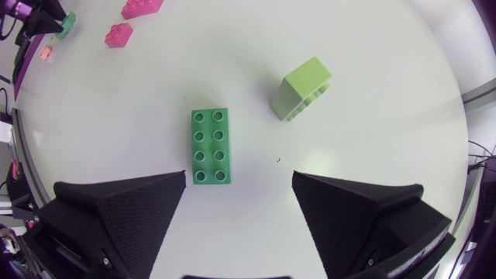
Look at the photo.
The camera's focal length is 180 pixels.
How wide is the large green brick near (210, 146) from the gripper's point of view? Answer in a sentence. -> I'd say 1.2 in.
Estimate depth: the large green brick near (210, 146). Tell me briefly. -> Looks like 5.5 in.
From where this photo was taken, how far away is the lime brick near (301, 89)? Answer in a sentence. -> I'd say 4.1 in.
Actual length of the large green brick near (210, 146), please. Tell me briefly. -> About 2.4 in.
